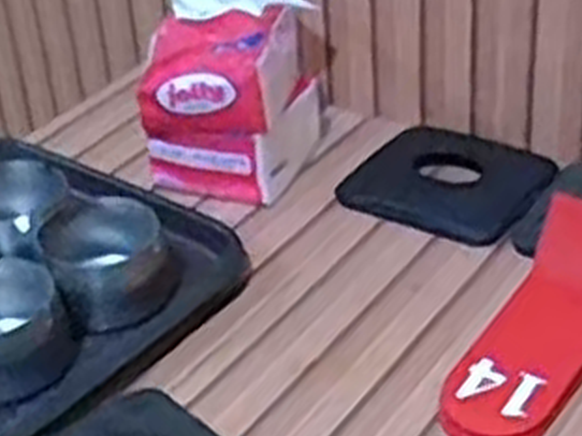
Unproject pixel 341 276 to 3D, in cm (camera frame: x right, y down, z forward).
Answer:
(3.4, 3.9, 79.9)

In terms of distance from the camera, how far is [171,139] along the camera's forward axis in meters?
0.861

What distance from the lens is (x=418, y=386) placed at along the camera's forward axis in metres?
0.665

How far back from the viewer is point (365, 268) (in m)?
0.803

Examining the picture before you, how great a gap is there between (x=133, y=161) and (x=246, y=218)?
0.103 m

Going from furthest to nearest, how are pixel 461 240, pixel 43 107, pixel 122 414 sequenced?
pixel 43 107 > pixel 461 240 > pixel 122 414

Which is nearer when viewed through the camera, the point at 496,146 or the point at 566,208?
the point at 566,208

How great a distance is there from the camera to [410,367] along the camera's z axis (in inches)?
26.83

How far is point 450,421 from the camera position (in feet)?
2.101

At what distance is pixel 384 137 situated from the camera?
894mm

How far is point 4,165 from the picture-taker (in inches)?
32.29

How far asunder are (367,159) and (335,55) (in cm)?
12.3

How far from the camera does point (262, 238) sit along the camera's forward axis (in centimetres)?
82.2

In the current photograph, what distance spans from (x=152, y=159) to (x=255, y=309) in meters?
0.158

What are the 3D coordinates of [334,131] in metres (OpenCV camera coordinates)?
(0.036, -0.071, 0.981)

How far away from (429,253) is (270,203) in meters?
0.122

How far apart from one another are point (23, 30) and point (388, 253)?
1.812ft

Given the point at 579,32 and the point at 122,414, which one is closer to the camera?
the point at 122,414

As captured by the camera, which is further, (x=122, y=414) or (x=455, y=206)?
(x=455, y=206)

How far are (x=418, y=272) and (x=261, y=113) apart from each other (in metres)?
0.152

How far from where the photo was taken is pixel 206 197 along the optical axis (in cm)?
86.4

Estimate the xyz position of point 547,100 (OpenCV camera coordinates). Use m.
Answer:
(0.185, -0.085, 0.860)

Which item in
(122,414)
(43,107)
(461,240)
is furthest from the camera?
(43,107)
